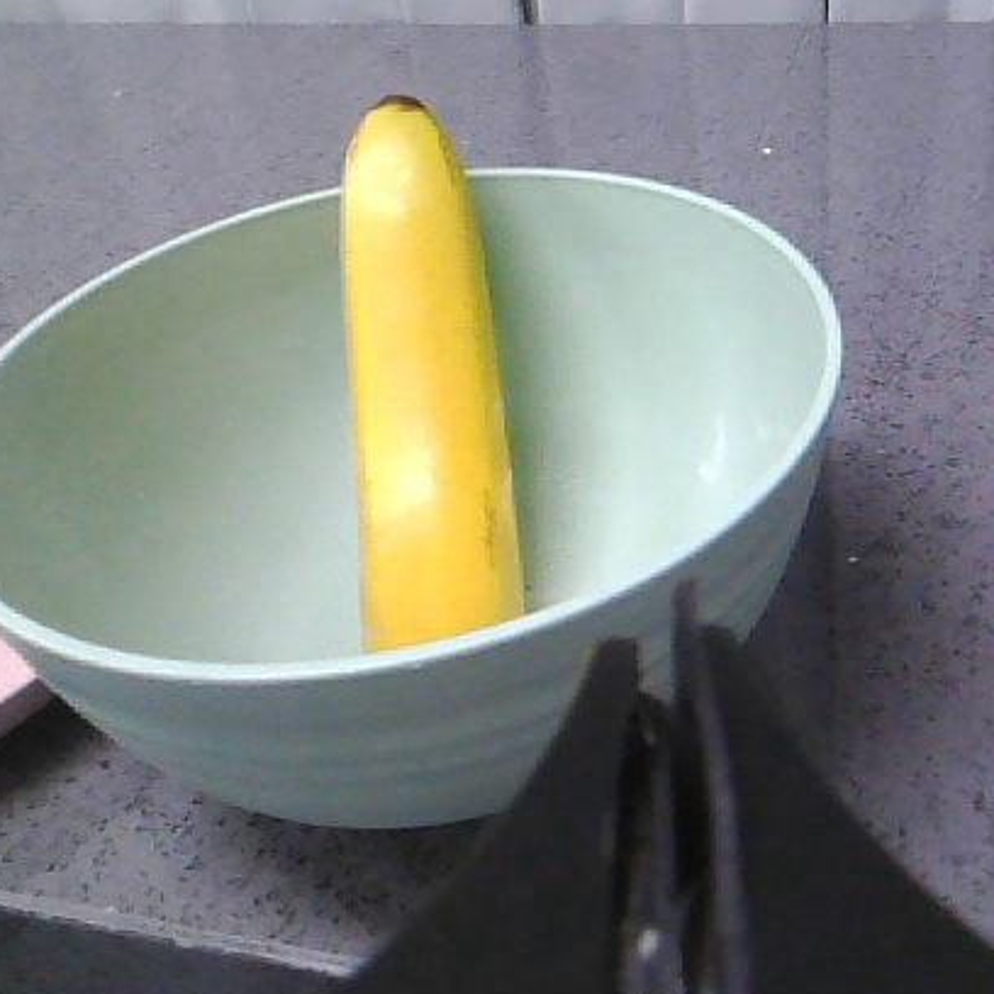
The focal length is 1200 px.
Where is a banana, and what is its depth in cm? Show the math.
Location: (437, 486)
Opposite edges: (353, 375), (499, 366)
Span in pixels = √((499 − 353)² + (375 − 366)²) = 146 px
True span ≈ 3.8 cm
Depth = focal length × true span / span in pixels = 1200 × 3.8 / 146 = 31.2 cm
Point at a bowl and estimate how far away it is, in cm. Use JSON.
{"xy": [140, 498], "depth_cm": 31.2}
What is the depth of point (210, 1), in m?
0.829
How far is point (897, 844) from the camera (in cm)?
26.9
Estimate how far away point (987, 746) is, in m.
0.289
